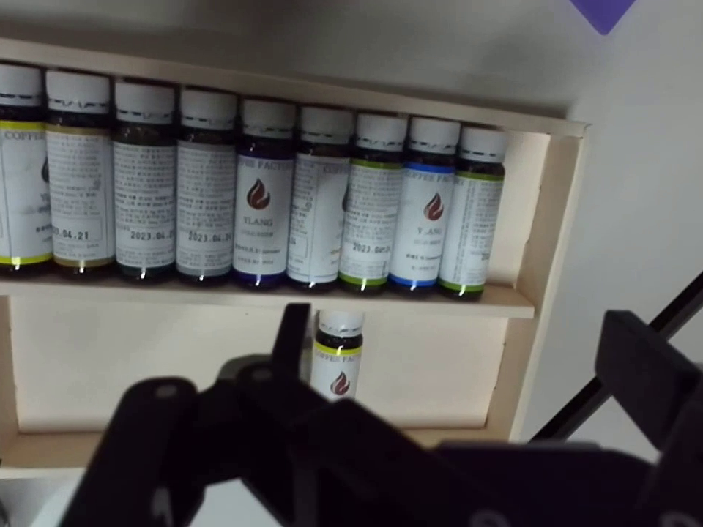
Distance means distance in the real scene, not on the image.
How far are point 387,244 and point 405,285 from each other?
2.2 cm

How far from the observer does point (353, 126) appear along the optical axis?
0.225 meters

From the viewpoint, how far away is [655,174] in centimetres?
27.7

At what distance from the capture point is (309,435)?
0.296 feet

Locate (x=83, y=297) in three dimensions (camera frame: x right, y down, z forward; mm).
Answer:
(-111, 14, 223)

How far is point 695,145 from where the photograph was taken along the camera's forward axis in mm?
276

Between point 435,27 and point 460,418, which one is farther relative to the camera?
point 460,418

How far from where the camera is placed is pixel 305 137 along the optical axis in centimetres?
22.0

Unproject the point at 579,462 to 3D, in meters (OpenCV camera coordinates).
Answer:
(0.039, 0.034, 0.092)

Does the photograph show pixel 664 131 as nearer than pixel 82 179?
No

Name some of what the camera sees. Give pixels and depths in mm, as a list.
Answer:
- single bottle [336, 369]: 255 mm

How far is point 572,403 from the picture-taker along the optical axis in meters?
0.318

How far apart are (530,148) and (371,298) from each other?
4.05 inches

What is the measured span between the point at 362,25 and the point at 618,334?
0.162m

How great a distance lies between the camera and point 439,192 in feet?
0.764

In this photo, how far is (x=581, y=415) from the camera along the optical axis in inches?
12.58

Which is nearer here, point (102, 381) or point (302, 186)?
point (302, 186)

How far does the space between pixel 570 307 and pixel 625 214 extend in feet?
0.185
